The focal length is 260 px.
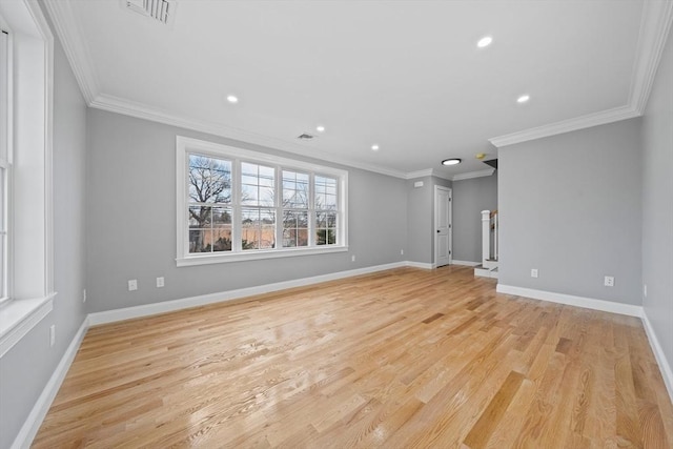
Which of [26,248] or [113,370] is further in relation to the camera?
[113,370]

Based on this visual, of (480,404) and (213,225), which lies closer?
(480,404)

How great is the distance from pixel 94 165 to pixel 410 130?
3.94 m

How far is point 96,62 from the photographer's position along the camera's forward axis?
2268 mm

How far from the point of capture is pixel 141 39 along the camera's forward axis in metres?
1.99

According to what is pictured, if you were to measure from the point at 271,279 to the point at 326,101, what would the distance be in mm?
2779

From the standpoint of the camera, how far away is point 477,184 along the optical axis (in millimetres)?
6793

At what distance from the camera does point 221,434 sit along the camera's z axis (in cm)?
133

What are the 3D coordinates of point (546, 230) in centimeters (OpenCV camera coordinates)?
(300, 9, 368)

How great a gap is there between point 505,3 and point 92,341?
4249 millimetres

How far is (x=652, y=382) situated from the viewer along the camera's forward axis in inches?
69.8

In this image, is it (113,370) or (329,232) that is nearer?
(113,370)

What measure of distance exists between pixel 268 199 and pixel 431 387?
3.45 m

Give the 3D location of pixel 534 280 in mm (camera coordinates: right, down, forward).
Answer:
(2919, 821, 3793)

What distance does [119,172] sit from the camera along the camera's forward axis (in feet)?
9.64

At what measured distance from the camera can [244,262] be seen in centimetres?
390

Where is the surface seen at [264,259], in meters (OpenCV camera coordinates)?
(-1.15, 0.56, 4.12)

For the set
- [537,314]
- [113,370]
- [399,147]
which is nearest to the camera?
[113,370]

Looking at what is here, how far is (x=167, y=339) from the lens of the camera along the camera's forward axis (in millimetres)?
2463

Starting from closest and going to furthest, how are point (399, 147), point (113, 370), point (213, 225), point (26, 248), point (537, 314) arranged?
point (26, 248) < point (113, 370) < point (537, 314) < point (213, 225) < point (399, 147)

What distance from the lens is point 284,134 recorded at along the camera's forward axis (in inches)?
154

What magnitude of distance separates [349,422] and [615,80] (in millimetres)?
3787

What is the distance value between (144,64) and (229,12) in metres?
1.13
